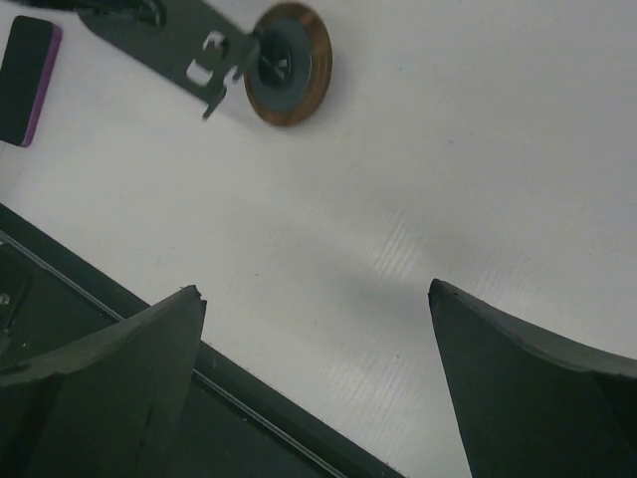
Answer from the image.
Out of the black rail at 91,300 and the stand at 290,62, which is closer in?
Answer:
stand
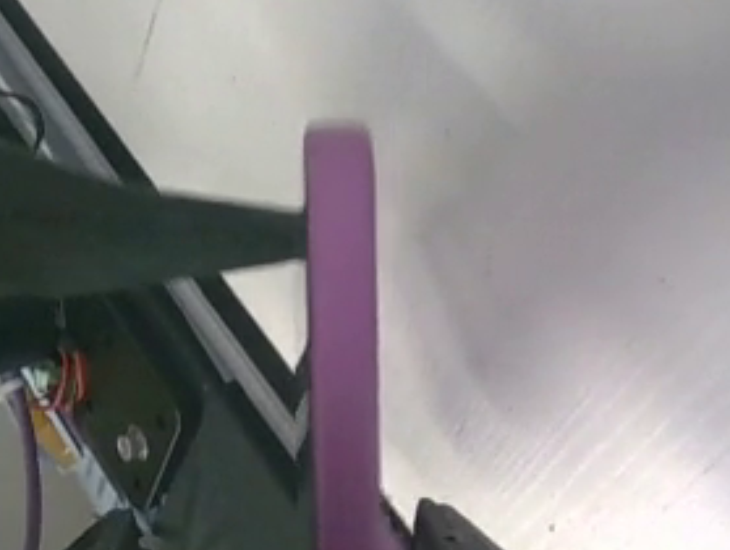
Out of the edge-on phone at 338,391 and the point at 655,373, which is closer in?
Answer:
edge-on phone at 338,391
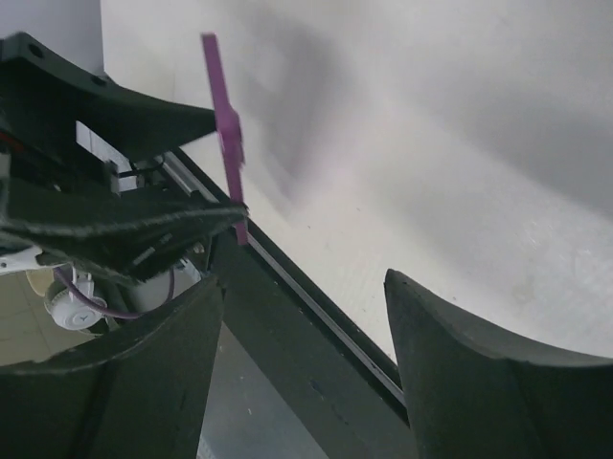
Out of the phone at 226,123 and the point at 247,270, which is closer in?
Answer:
phone at 226,123
